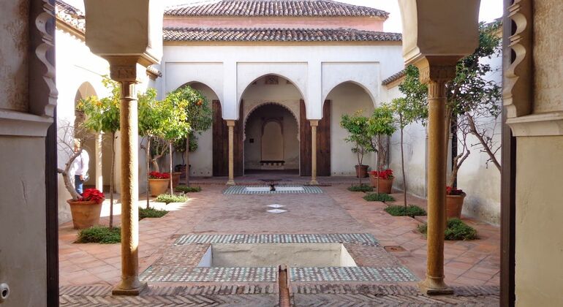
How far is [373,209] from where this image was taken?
10.2 metres

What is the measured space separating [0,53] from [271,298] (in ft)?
10.3

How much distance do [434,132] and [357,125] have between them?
9436mm

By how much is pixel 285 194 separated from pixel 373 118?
3510 millimetres

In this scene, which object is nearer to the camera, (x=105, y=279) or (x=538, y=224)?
(x=538, y=224)

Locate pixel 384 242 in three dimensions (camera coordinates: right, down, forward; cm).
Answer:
(165, 142, 689)

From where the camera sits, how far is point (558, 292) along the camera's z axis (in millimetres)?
2594

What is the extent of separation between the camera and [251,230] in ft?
25.7

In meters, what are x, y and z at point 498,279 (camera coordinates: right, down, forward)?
(2.47, 1.44, 4.93)

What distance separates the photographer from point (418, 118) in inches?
355

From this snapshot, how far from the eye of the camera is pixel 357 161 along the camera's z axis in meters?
18.7

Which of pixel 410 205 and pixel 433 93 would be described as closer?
pixel 433 93

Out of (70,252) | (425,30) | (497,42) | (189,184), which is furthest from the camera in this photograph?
(189,184)

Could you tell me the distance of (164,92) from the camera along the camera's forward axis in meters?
16.0

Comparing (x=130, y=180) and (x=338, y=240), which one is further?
(x=338, y=240)

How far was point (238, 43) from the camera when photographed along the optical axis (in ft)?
52.5

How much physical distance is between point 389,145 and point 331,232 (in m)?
9.07

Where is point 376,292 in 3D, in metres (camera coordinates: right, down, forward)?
(0.99, 1.45, 4.48)

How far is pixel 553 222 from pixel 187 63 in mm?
14989

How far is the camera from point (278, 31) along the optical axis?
17547 millimetres

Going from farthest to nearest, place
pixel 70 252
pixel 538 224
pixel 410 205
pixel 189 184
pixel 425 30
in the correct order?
pixel 189 184, pixel 410 205, pixel 70 252, pixel 425 30, pixel 538 224

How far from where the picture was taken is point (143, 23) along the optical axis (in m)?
4.46

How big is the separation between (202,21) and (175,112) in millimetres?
12193
